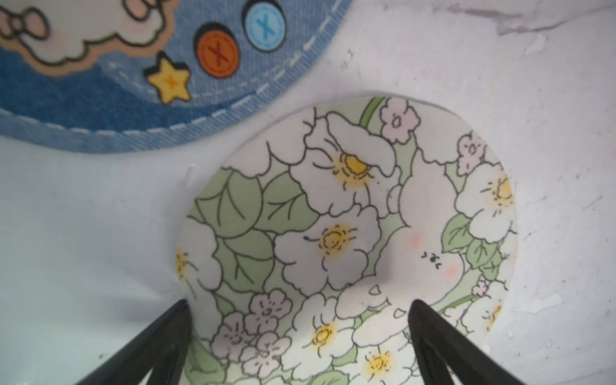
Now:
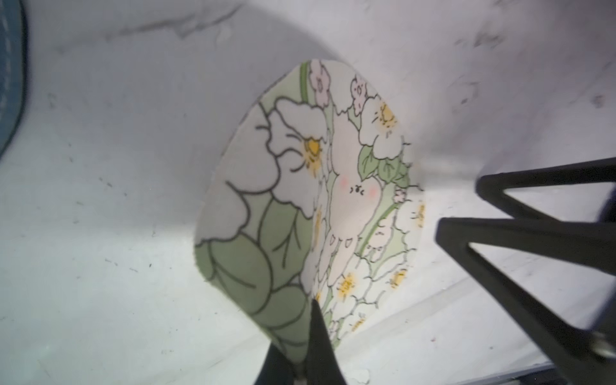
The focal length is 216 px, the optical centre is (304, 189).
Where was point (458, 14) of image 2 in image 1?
out of view
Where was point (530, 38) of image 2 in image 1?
out of view
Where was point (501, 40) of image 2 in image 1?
out of view
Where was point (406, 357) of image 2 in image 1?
out of view
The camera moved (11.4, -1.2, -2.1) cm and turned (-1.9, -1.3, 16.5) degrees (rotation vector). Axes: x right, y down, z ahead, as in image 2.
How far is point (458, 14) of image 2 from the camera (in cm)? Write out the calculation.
In image 1: out of view, so can't triangulate
Depth ≈ 12.8 cm
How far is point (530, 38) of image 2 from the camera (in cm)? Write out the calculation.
In image 1: out of view, so can't triangulate
Depth ≈ 14.3 cm
